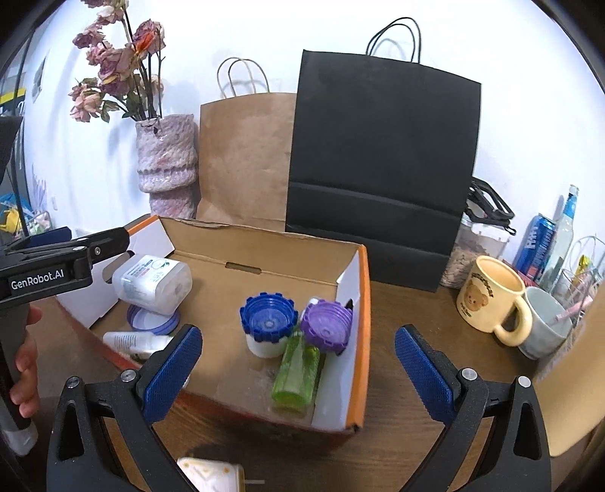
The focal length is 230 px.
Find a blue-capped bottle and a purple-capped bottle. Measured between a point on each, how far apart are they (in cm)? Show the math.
Blue-capped bottle: at (268, 320), depth ≈ 20.5 cm
Purple-capped bottle: at (324, 325), depth ≈ 19.1 cm
Difference across the image ≈ 5.0 cm
Depth difference = 20.5 - 19.1 = 1.4 cm
Straight-line distance = √(difference across the image² + depth difference²) = √(5.0² + 1.4²) = 5.2 cm
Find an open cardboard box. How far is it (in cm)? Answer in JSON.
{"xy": [360, 325], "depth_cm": 17.2}
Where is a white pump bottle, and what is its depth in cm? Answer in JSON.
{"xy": [136, 342], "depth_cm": 17.0}
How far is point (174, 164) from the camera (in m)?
0.36
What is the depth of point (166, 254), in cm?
34.1
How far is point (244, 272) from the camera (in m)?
0.33
